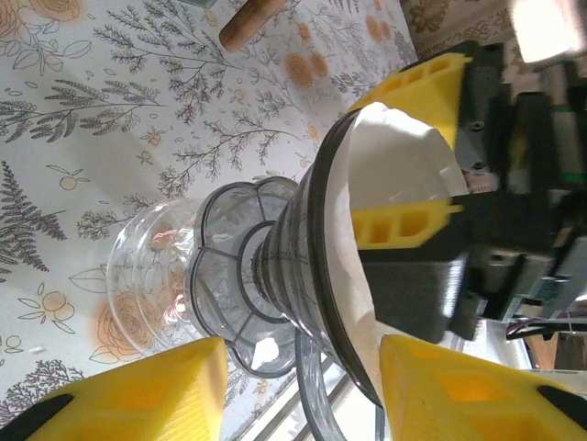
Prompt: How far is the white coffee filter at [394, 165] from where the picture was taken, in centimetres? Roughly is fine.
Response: 15

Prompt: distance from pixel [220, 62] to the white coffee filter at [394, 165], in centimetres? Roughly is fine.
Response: 22

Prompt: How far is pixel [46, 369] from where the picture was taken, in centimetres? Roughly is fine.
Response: 18

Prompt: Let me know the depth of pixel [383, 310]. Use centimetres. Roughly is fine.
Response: 13

